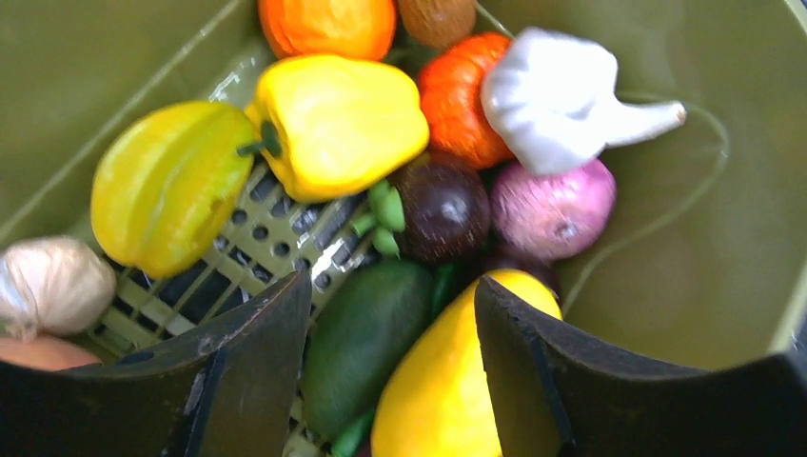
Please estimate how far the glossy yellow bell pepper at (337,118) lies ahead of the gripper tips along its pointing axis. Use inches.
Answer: 3.4 in
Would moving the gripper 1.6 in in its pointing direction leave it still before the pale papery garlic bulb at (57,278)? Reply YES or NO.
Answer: NO
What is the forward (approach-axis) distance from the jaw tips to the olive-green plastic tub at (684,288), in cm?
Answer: 2.5 cm
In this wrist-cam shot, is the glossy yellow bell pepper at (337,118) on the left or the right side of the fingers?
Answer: left
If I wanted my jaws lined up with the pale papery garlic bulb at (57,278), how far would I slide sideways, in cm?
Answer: left by 15.3 cm
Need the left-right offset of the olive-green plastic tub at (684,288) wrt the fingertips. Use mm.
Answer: right by 141 mm
